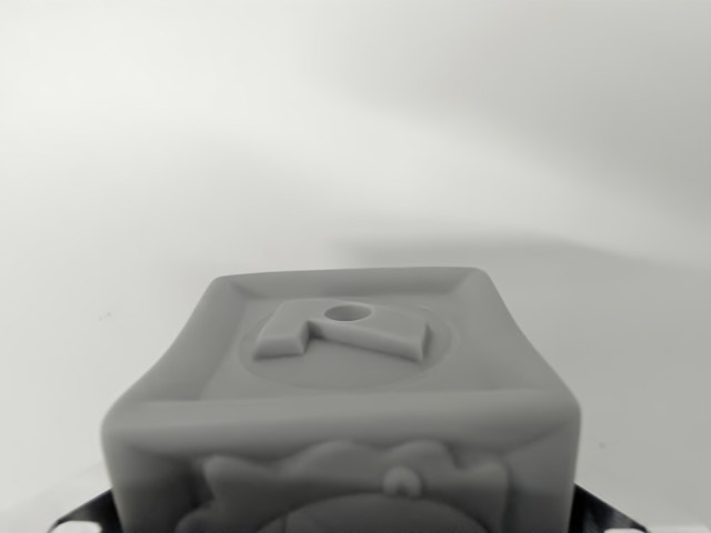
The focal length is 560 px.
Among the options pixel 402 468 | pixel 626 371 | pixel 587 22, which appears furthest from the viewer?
pixel 626 371

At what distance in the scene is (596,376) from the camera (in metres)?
0.159

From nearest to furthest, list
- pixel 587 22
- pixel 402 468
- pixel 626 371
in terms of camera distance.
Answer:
pixel 402 468 → pixel 587 22 → pixel 626 371

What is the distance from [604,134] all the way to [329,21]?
73 millimetres

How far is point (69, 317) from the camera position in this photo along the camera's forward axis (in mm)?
154

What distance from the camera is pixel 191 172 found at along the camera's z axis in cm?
14.4

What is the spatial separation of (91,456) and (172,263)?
65 mm

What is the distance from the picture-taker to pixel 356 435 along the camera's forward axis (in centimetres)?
6.9

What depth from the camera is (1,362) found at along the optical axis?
0.158 metres

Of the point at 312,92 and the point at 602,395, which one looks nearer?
the point at 312,92

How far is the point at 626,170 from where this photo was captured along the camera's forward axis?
0.143 metres

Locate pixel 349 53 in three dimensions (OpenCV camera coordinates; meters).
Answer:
(-0.004, -0.052, 0.136)

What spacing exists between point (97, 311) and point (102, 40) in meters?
0.069

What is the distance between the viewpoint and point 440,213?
0.480 feet

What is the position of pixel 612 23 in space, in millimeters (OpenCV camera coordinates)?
(59, -58, 134)

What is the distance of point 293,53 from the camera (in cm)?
13.6

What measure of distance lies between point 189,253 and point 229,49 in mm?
52

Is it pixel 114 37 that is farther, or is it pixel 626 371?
pixel 626 371

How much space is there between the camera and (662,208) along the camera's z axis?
14.6 centimetres

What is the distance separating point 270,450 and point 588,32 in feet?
0.396

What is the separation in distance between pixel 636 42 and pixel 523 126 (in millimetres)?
32

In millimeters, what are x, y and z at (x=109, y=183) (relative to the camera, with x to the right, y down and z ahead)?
(-65, -22, 144)

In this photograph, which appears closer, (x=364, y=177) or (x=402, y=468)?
(x=402, y=468)
